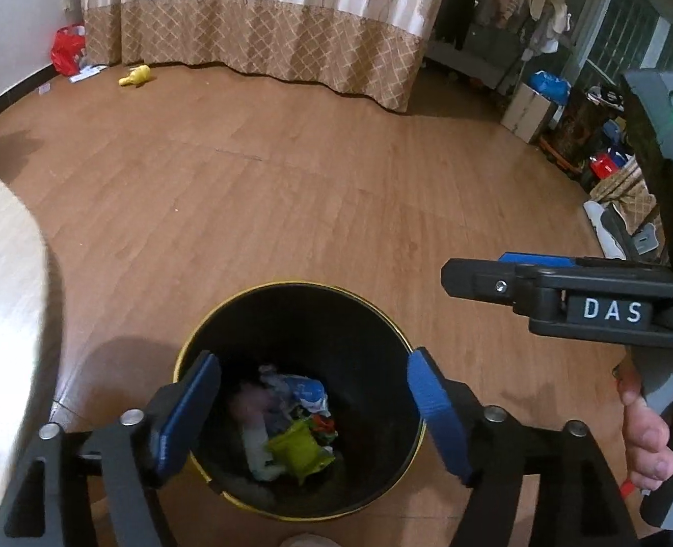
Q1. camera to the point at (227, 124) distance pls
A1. 0.941 m

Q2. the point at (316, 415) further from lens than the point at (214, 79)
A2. no

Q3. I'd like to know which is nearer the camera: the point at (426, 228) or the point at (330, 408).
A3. the point at (330, 408)

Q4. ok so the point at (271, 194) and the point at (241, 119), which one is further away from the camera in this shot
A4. the point at (241, 119)

